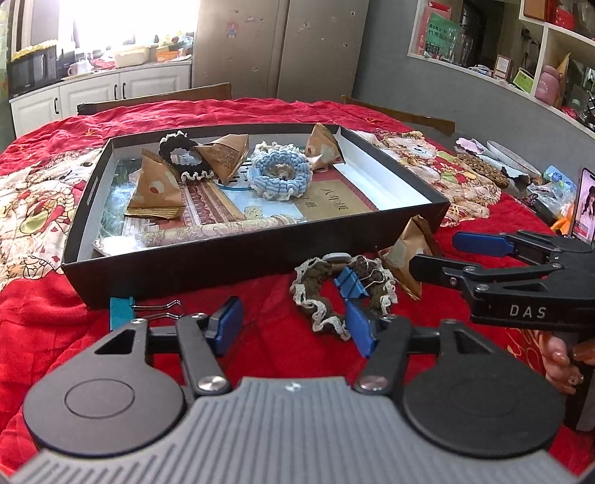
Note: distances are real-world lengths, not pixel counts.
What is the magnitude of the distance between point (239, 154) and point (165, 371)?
20.9 cm

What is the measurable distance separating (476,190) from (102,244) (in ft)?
1.641

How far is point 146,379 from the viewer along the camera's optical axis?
0.054 m

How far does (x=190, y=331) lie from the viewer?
3.44 inches

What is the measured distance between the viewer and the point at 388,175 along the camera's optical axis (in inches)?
12.29

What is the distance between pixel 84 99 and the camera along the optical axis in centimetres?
119.5

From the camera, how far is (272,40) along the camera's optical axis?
3.761ft

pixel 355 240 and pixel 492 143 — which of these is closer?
pixel 355 240

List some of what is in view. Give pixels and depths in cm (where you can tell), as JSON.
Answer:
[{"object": "blue binder clip", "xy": [351, 284], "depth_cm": 18.6}, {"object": "brown lace-edged scrunchie", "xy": [334, 293]}, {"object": "blue crocheted scrunchie", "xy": [279, 173]}]

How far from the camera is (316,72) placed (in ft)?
4.362

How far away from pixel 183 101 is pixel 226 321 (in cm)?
54.0

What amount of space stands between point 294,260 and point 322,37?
1495mm

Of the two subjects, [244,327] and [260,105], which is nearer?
[244,327]

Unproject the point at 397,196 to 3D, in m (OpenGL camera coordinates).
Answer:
(0.116, 0.045, -0.295)

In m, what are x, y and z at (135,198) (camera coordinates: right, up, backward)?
(-0.135, 0.033, -0.206)

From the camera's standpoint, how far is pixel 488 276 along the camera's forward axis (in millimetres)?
129

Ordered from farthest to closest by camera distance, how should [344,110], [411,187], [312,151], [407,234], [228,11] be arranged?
[228,11] → [344,110] → [312,151] → [411,187] → [407,234]

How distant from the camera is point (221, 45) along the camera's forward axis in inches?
42.70
